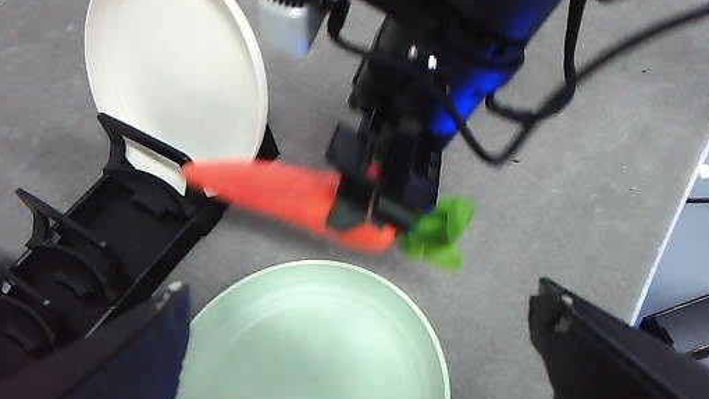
* **the carrot located at x=298, y=195 sideways correction:** 3.9 cm to the left
* **jaw tips to the carrot located at x=298, y=195 forward along the approach axis:** 24.2 cm
